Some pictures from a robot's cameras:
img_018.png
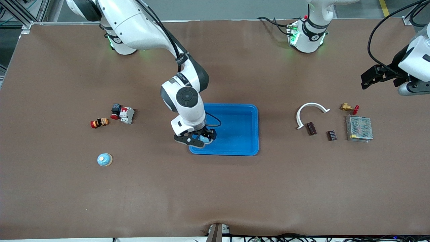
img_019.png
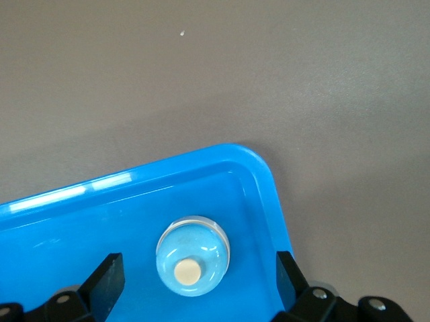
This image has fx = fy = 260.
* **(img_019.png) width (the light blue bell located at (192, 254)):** 60mm
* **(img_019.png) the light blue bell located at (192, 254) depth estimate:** 198mm
